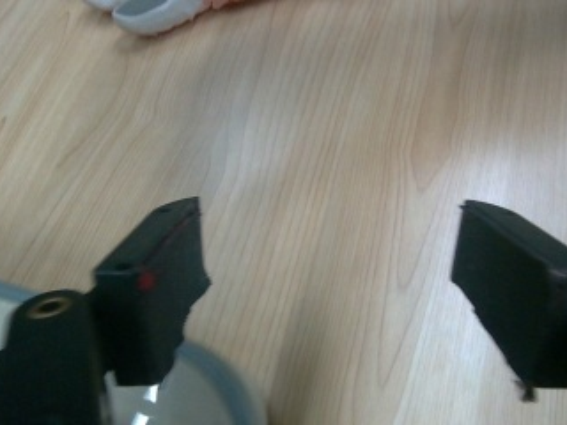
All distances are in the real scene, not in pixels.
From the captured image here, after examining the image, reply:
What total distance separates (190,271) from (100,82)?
232 millimetres

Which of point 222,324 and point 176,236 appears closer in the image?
point 176,236

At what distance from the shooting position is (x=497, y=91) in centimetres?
23.8

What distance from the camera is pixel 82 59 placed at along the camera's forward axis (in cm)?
28.1

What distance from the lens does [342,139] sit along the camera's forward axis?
236 mm

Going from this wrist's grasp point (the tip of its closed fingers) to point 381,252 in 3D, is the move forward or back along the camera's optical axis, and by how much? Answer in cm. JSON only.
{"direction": "forward", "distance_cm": 9.8}

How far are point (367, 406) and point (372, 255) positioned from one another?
75 millimetres

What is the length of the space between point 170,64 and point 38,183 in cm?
11.8

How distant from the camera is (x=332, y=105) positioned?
246 millimetres

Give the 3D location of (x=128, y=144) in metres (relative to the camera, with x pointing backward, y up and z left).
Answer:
(-0.251, 0.044, 0.101)

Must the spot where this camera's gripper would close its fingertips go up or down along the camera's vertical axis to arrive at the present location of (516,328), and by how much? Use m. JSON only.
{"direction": "down", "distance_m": 0.017}

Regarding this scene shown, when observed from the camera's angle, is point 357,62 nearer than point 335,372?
No

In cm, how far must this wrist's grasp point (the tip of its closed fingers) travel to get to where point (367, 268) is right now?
10.4

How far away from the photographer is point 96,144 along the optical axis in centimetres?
25.4

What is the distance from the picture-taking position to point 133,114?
259 millimetres

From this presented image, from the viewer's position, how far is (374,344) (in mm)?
194

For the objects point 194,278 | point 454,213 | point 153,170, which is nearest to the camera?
point 194,278

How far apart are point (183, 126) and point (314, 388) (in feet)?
0.577

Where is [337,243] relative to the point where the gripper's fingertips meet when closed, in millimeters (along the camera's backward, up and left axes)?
(-102, -11, -17)

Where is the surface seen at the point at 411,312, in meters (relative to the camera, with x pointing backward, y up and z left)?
(-0.197, -0.052, -0.067)

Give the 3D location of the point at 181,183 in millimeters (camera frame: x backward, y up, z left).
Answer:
(-237, 18, 62)

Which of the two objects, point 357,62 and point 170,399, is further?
point 357,62

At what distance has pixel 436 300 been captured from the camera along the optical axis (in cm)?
19.8

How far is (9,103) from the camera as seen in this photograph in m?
0.273

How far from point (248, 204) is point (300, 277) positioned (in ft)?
0.174

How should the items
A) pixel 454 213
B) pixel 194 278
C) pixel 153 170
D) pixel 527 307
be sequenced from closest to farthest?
pixel 527 307, pixel 194 278, pixel 454 213, pixel 153 170

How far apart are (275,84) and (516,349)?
0.219 m
